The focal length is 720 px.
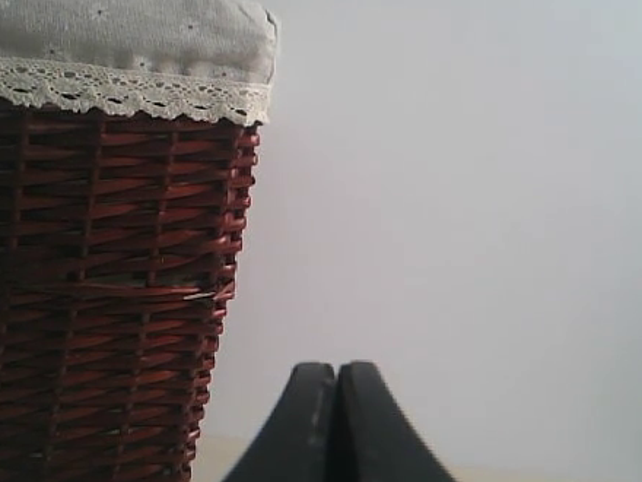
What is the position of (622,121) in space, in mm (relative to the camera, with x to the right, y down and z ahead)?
(271, -107, 644)

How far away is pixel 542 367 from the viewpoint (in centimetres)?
70.2

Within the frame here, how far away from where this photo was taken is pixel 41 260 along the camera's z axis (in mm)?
419

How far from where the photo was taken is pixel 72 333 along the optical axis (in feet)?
1.431

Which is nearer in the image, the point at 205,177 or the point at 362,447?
the point at 362,447

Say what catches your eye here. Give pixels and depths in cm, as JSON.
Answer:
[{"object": "basket", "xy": [29, 301], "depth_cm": 42.4}]

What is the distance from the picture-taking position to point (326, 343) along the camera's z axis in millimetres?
689

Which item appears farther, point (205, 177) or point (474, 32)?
point (474, 32)

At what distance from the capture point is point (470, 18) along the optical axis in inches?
24.28

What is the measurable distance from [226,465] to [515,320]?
0.300 metres

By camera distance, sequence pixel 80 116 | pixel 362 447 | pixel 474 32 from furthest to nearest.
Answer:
pixel 474 32 → pixel 80 116 → pixel 362 447

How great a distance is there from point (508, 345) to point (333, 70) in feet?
1.016

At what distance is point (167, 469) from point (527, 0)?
473 millimetres

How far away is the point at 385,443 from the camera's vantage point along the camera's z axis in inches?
3.54

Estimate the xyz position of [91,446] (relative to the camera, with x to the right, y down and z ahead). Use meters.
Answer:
(-0.144, 0.129, 0.463)

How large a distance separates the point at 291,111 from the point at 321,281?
0.523 ft

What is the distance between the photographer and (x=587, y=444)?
72.5cm

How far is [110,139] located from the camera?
40.9cm
